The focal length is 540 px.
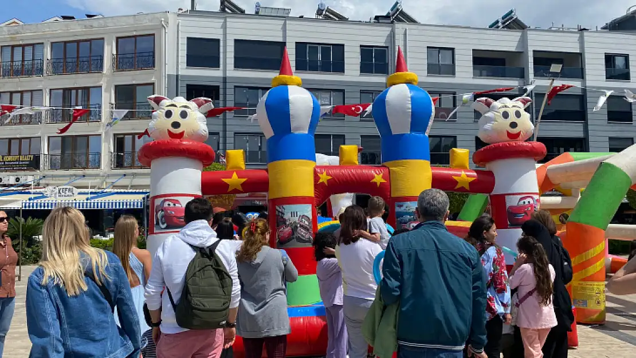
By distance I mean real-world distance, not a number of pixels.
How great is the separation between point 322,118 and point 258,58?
419 centimetres

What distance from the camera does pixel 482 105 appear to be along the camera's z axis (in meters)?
9.16

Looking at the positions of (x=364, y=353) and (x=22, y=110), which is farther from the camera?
(x=22, y=110)

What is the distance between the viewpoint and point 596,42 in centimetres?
2855

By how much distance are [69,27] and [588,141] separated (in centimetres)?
2667

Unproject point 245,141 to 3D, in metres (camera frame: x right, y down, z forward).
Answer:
(-3.45, -1.80, 25.94)

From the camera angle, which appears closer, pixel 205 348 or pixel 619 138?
pixel 205 348

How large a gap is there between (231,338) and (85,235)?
4.64 feet

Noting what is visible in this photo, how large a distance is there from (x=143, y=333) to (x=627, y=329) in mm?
7019

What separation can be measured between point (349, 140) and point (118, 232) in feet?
74.6

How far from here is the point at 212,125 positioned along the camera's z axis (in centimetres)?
2562

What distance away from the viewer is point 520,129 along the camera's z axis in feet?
28.8

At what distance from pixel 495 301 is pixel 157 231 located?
481 cm

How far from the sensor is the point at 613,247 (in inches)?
894

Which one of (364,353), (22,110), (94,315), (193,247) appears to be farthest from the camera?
(22,110)

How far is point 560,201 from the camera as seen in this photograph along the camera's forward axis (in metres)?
13.1

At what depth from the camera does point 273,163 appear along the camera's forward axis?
25.4 feet

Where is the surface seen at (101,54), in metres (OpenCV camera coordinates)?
(-10.33, -5.95, 25.94)

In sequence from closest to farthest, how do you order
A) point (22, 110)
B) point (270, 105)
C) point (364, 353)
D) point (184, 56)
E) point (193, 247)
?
point (193, 247)
point (364, 353)
point (270, 105)
point (22, 110)
point (184, 56)

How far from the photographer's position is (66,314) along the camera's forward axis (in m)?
2.83

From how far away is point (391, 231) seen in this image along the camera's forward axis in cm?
618

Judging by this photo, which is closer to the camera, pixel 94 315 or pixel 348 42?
pixel 94 315

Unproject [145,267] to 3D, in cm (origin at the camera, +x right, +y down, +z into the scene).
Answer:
(-141, 72, 446)
